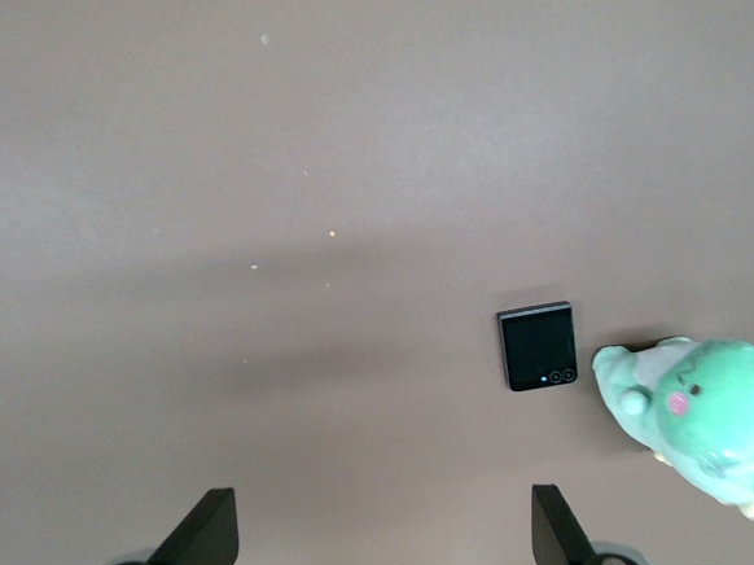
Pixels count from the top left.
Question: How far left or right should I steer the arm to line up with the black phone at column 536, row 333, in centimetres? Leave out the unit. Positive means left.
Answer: -13.1

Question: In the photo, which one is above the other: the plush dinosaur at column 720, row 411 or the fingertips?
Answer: the plush dinosaur at column 720, row 411

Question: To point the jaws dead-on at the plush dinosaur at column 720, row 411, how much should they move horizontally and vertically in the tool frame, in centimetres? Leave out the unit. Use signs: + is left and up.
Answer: [-22.6, -3.1]

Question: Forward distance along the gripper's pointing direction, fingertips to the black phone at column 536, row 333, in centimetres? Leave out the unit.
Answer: 33.2

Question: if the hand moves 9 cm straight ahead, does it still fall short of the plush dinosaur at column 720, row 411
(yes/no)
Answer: yes

